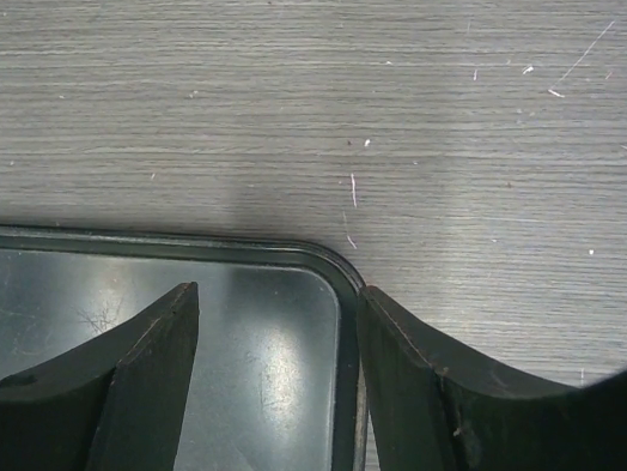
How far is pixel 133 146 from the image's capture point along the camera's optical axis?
244mm

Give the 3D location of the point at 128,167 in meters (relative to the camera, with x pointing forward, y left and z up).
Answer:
(0.244, 0.098, 0.036)

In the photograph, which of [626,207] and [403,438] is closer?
[403,438]

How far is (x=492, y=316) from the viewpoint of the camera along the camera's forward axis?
9.61 inches

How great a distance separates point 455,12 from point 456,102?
1.75 inches

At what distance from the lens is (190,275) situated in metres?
0.24

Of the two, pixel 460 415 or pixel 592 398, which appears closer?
pixel 592 398

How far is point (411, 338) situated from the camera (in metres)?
0.10

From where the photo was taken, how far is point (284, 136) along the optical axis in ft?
0.80

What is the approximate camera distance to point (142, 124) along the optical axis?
0.24 metres

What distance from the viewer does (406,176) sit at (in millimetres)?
242

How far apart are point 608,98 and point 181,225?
0.22 meters

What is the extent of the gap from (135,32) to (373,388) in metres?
0.22

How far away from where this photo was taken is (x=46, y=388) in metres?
0.07

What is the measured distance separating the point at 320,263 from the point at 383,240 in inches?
1.36

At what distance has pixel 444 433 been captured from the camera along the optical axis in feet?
0.24

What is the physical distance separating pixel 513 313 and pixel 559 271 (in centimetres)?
3.1

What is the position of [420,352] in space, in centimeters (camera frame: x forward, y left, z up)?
(9.1, -2.0, -2.2)

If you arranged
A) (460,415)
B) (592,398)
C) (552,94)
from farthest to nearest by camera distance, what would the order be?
(552,94) > (460,415) > (592,398)

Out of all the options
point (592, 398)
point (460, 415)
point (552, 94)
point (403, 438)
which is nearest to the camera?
point (592, 398)

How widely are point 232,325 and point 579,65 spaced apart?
0.22m

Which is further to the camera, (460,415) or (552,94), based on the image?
(552,94)

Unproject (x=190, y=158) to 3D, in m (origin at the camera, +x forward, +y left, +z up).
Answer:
(0.243, 0.064, 0.040)
